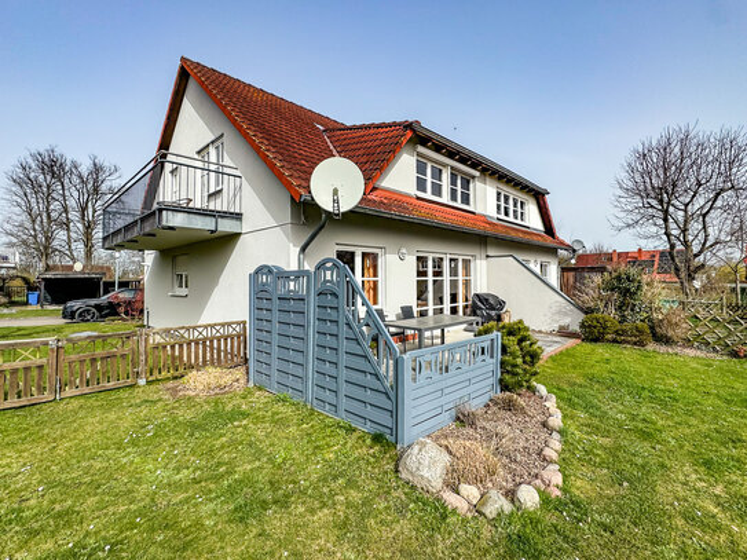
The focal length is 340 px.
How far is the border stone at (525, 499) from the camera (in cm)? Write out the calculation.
Opposite edges: (526, 484), (526, 510)
True size ~ 22.6 cm
Apparent size = 510 - 484 = 26 px
Distance from the camera = focal length * true size / apparent size = 340 * 22.6 / 26 = 295.5 cm
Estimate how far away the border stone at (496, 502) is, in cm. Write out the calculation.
Opposite edges: (487, 491), (509, 513)
True size ~ 26.1 cm
Apparent size = sqrt((509 - 487)**2 + (513 - 491)**2) = 31 px
Distance from the camera = focal length * true size / apparent size = 340 * 26.1 / 31 = 286.3 cm
